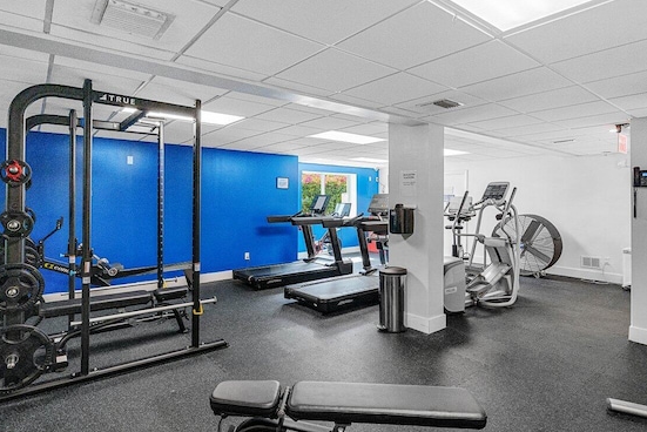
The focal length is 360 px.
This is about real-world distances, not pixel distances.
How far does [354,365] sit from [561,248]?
5.58 m

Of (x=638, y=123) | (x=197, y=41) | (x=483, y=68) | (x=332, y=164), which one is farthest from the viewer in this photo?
(x=332, y=164)

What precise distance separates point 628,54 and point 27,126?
498 centimetres

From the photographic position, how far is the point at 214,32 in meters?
1.96

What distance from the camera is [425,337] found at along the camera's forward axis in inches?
159

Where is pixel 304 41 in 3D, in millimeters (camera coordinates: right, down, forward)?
(-113, -1024, 2087)

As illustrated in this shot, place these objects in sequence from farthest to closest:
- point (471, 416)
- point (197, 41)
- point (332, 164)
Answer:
point (332, 164), point (197, 41), point (471, 416)

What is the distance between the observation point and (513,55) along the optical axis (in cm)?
232

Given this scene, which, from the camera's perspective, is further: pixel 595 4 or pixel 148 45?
pixel 148 45

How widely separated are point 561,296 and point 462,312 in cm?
213

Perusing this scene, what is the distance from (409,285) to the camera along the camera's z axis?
171 inches

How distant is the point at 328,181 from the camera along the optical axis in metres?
10.3

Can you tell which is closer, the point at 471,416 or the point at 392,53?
the point at 471,416

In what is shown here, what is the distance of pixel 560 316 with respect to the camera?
4879 mm

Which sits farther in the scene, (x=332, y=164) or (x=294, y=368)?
(x=332, y=164)

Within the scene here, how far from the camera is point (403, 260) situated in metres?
4.37

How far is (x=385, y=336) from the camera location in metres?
4.07

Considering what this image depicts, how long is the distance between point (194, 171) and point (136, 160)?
9.47 ft

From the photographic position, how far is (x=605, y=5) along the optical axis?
1724 millimetres

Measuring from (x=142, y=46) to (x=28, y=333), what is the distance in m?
2.29

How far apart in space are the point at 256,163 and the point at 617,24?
5.88m

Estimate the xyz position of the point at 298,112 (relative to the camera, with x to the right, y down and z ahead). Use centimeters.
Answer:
(-27, -112, 385)

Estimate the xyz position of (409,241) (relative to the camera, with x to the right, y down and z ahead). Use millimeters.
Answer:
(995, 291, 4292)
